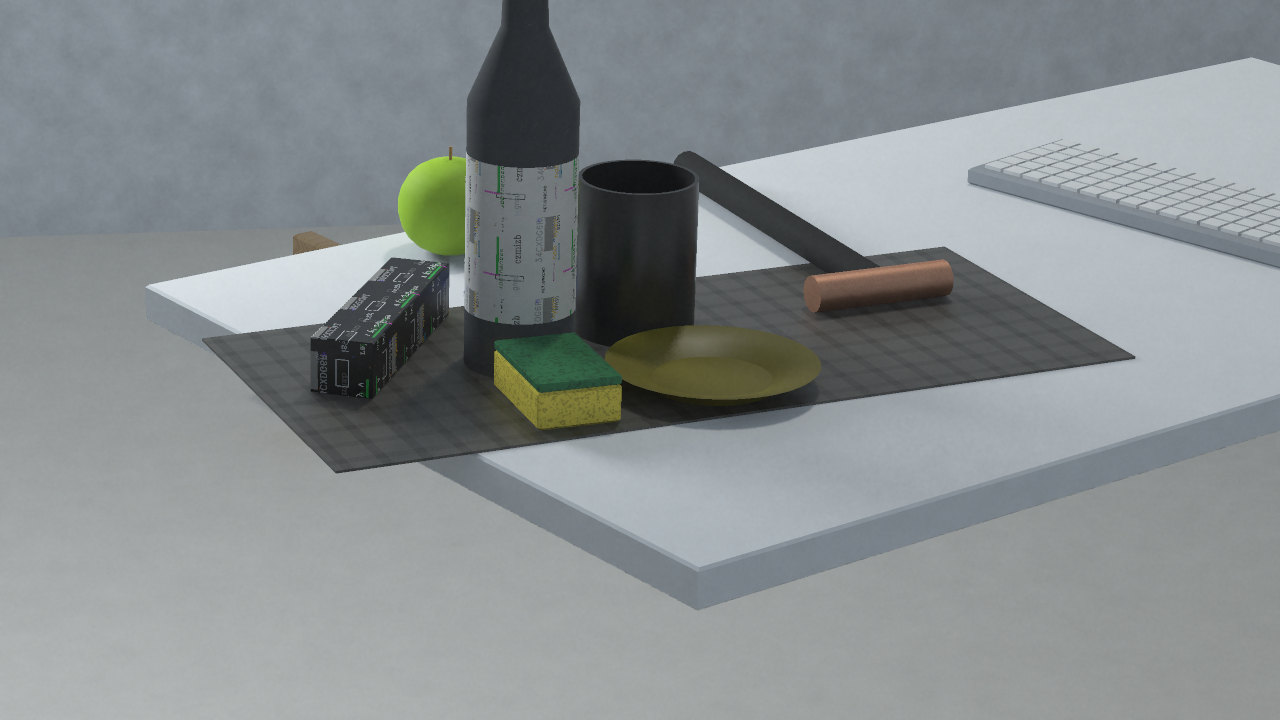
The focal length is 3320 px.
the plate located at x=713, y=364 or the surface at x=611, y=157 farther away ... The surface at x=611, y=157
the surface at x=1156, y=258 to the box located at x=379, y=328 straight line ... 0.7 m
farther of the mug located at x=635, y=248 and the surface at x=223, y=254 ... The surface at x=223, y=254
